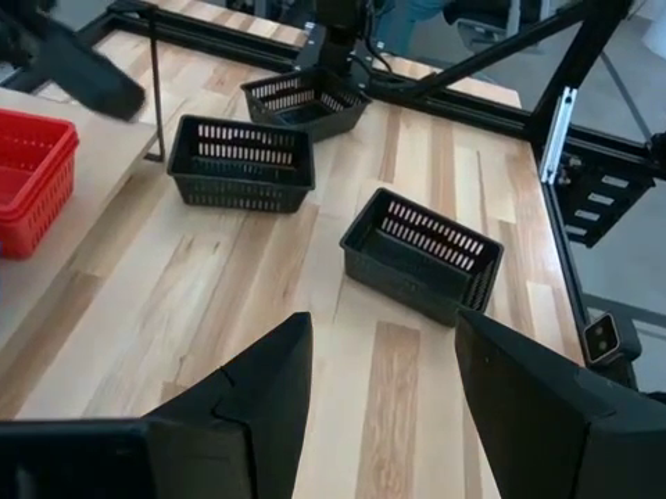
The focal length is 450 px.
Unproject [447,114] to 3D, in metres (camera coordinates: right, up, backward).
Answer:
(0.200, 0.236, -0.781)

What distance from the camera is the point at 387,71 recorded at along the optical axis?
2.647 feet

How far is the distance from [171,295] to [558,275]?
1.532 ft

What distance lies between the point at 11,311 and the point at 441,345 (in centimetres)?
38.1

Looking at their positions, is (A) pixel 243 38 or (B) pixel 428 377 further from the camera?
(A) pixel 243 38

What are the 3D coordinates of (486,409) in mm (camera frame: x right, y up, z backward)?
(30, -32, -88)

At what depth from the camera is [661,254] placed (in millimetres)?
2355

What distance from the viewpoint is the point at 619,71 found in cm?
373.8

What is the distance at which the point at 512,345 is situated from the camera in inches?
3.26

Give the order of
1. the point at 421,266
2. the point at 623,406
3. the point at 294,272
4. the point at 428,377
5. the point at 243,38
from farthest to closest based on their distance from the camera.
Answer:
the point at 243,38
the point at 421,266
the point at 294,272
the point at 428,377
the point at 623,406

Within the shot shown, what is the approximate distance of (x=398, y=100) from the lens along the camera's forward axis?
0.776 m

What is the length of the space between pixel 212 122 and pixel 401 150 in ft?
0.946

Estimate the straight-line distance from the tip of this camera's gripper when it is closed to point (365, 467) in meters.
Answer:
0.301

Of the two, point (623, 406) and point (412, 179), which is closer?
point (623, 406)

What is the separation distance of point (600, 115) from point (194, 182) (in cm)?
336.4

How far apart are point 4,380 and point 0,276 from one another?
0.271 feet

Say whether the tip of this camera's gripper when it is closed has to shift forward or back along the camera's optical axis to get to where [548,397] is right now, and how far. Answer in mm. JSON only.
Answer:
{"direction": "back", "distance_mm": 43}

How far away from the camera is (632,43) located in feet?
14.222

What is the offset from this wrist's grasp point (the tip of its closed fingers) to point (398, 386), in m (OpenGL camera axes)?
(0.050, -0.109, -0.312)

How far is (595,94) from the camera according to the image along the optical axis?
328.9 centimetres

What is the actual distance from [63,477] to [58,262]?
41.0cm

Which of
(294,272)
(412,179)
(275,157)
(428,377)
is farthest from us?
(412,179)

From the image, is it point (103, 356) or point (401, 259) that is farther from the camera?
point (401, 259)

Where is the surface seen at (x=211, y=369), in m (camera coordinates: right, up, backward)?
(-0.106, -0.105, -0.395)

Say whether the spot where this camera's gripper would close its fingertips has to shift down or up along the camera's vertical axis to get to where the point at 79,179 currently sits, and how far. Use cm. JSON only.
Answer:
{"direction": "up", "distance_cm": 9.0}

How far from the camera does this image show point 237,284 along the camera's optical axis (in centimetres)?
46.0

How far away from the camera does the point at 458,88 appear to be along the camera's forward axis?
859 mm
